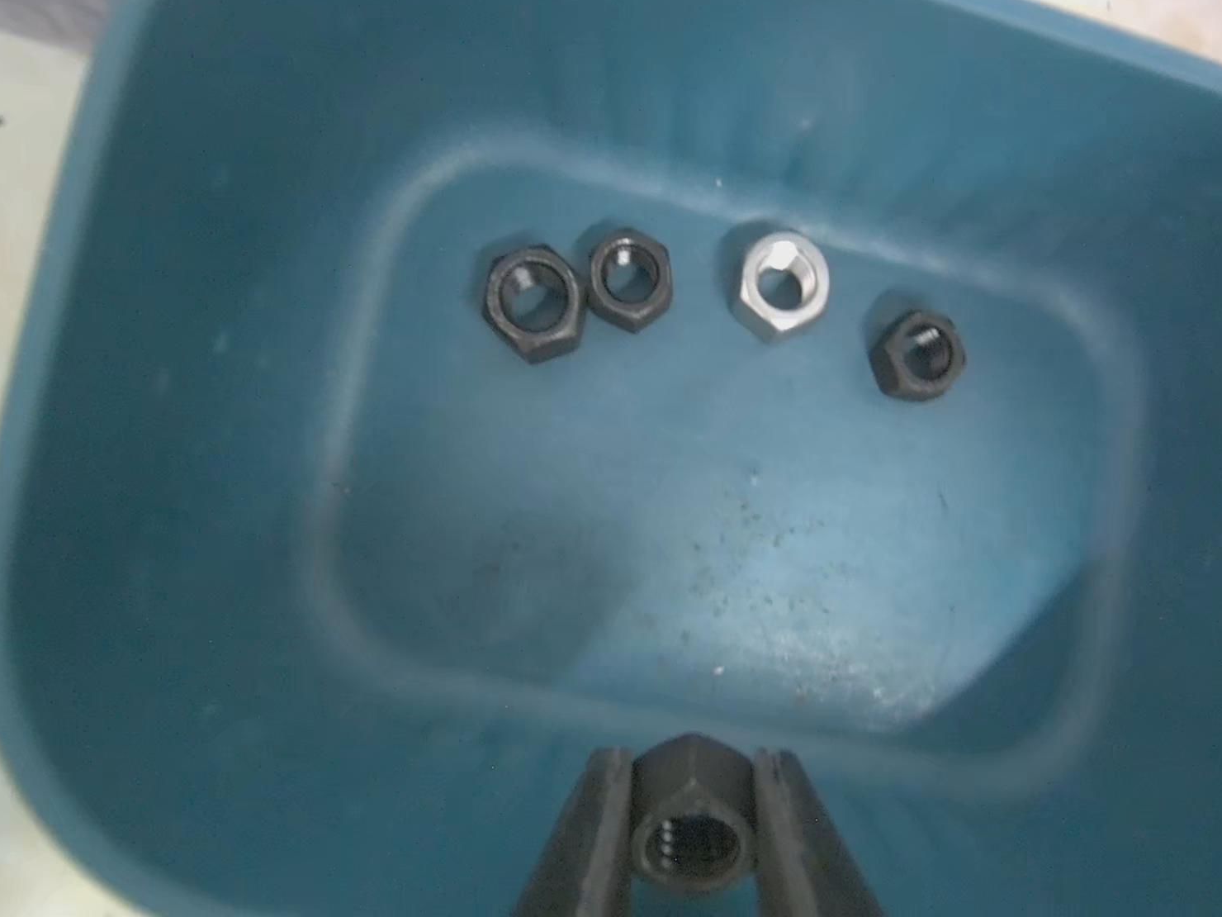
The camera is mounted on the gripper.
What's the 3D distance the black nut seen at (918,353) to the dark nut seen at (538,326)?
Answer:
0.101 m
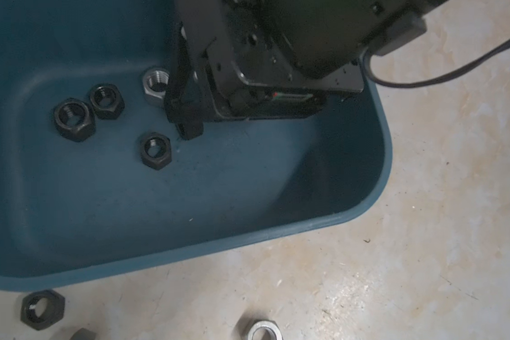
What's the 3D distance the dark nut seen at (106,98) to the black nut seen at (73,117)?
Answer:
0.027 m
